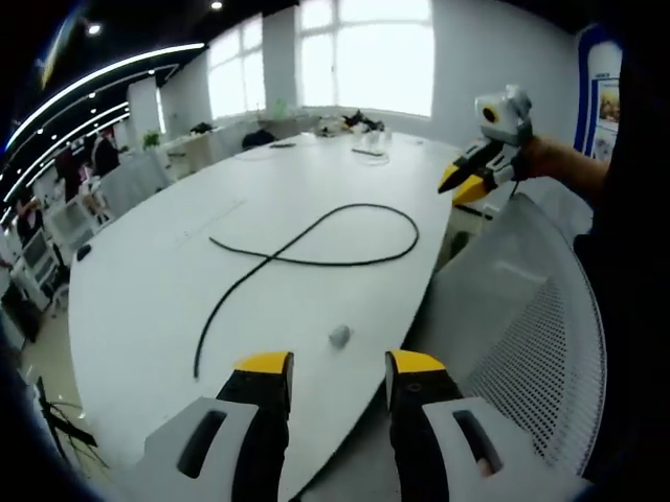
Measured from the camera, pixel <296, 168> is 0.87 meters away.
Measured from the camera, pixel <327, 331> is 0.32 meters away.
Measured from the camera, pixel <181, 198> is 0.71 meters away.
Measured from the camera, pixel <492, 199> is 1.84 meters away.
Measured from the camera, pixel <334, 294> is 0.38 meters away.
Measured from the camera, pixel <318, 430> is 0.21 meters away.
